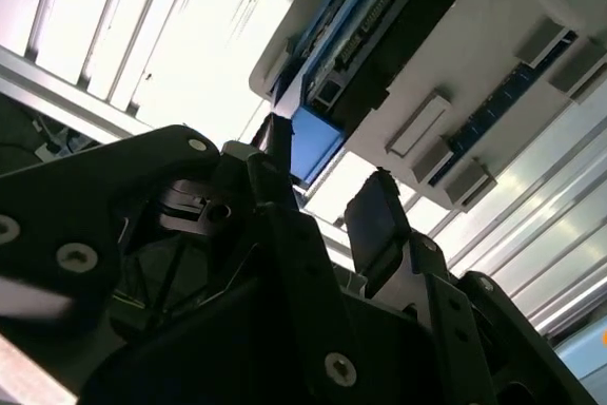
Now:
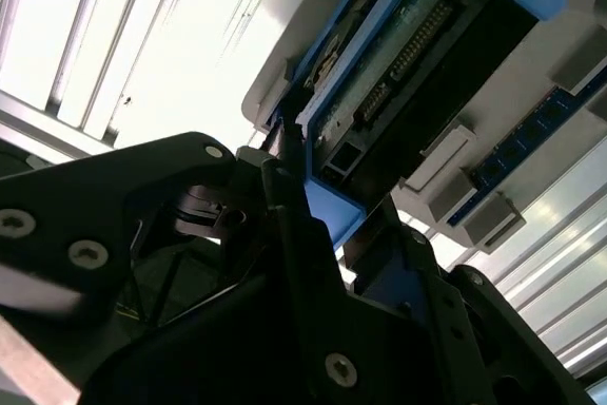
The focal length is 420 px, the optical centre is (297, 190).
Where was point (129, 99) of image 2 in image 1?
[149, 75]
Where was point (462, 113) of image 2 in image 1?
[439, 85]
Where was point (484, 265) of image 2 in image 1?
[464, 228]
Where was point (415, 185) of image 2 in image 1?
[400, 150]
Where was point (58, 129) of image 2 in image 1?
[88, 101]
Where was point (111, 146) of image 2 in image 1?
[132, 117]
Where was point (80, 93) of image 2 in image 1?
[107, 70]
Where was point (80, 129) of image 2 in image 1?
[107, 101]
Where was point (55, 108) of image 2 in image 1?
[85, 83]
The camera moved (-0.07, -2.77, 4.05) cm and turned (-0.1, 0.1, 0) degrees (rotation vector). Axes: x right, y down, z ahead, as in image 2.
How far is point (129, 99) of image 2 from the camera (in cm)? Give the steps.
Match in image 1: (149, 75)
Lens distortion: small
With the camera's turn undone = (149, 75) rotated by (0.1, -0.1, 0) degrees = (148, 74)
Disparity in y = 74 − 99 = -25 px
Pixels from centre = 74 − 190 = -116 px
Depth = (focal length × move down − pixels from centre × move ahead) ÷ disparity = (420 × (-2.77) − (-116) × 4.05) ÷ (-25) = (-1163.4 − (-469.8)) ÷ (-25) = -693.6 ÷ (-25) = 27.7 cm
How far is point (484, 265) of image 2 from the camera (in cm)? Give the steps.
Match in image 1: (464, 228)
Lens distortion: small
With the camera's turn undone = (464, 228) rotated by (0.1, -0.1, 0) degrees = (463, 227)
Disparity in y = 227 − 265 = -38 px
Pixels from centre = 227 − 190 = 37 px
Depth = (focal length × move down − pixels from centre × move ahead) ÷ disparity = (420 × (-2.77) − 37 × 4.05) ÷ (-38) = (-1163.4 − 149.85) ÷ (-38) = -1313.25 ÷ (-38) = 34.6 cm
